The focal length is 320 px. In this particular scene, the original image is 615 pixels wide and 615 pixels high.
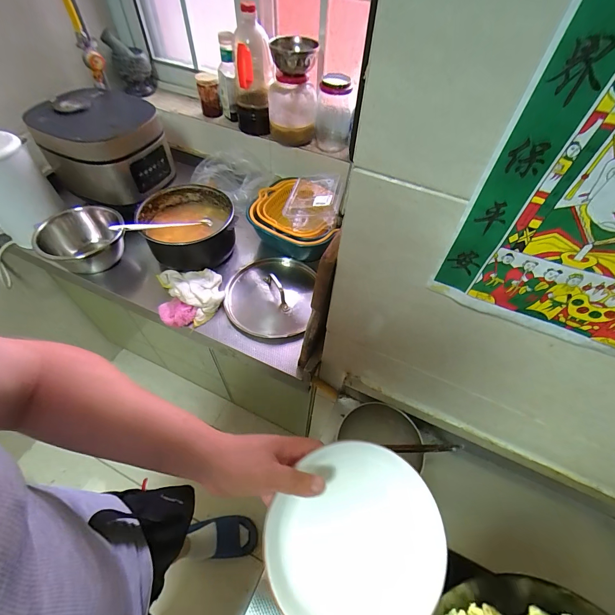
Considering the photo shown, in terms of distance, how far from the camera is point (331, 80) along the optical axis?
75.2 cm

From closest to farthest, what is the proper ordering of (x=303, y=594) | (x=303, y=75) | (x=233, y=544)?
(x=303, y=594), (x=303, y=75), (x=233, y=544)

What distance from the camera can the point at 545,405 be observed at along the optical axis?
1.443ft

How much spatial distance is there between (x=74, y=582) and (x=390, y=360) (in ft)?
1.46

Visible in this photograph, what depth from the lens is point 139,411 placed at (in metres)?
0.34

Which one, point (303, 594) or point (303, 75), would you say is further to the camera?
point (303, 75)

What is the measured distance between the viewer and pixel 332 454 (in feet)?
1.14

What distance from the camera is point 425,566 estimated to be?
310 millimetres

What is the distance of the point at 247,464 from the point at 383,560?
0.17 metres

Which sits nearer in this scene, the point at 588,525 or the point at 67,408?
the point at 67,408

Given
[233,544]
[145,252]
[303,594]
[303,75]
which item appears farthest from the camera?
[233,544]

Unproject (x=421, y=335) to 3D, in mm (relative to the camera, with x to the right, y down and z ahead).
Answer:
(159, 39, 447)

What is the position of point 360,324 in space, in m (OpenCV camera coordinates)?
(0.081, 0.027, 0.497)

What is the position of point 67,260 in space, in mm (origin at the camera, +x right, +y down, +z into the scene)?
(-547, -108, 734)

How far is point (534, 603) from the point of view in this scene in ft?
1.29

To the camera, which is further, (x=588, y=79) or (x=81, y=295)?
(x=81, y=295)

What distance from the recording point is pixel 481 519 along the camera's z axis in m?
0.67

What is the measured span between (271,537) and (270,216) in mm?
679

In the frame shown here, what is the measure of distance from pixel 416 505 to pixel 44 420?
39.2cm

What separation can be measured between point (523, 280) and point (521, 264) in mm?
21

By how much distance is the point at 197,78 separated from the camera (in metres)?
0.94

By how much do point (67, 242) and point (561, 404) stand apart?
1.02 meters

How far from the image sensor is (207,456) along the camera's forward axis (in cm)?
31.7
